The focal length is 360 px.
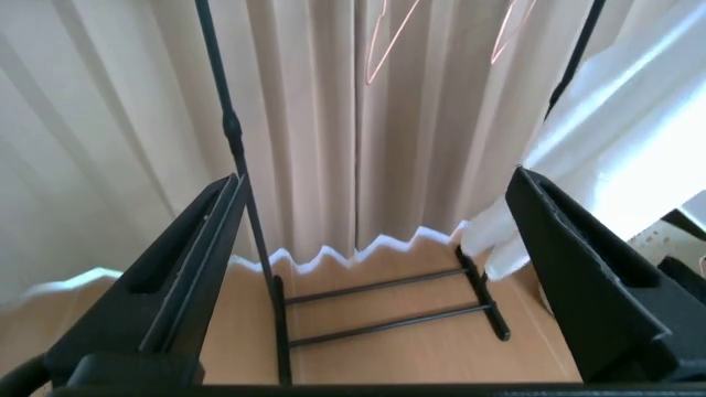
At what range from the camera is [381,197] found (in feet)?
4.439

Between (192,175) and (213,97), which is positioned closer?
(213,97)

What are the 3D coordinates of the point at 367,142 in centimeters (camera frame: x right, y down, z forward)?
(5.8, -16.7, 111.0)

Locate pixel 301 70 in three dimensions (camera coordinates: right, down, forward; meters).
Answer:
(-0.124, -0.334, 0.951)

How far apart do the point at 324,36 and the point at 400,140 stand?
1.356ft

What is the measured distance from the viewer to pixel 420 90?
1.033 meters

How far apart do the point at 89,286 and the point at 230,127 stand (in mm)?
1163

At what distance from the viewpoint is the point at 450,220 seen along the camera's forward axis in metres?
1.471

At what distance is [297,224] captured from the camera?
1274mm

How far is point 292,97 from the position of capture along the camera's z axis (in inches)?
38.75

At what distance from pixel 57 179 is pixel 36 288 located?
0.594 m

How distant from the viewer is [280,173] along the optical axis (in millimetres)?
1145

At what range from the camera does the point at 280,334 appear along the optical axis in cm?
122.4

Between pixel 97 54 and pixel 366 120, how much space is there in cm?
67.4

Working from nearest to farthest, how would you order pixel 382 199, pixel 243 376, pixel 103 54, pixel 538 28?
1. pixel 103 54
2. pixel 538 28
3. pixel 243 376
4. pixel 382 199

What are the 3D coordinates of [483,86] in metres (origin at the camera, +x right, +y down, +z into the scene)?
(0.397, -0.326, 1.066)

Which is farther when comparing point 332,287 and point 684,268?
point 332,287

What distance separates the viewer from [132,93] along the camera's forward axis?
0.899m

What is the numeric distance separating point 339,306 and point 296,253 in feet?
0.834

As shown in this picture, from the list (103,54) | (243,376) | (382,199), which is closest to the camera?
(103,54)

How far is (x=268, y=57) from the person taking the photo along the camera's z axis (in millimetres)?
899

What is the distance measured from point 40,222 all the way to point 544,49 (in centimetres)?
163.2

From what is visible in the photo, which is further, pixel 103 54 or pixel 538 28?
pixel 538 28
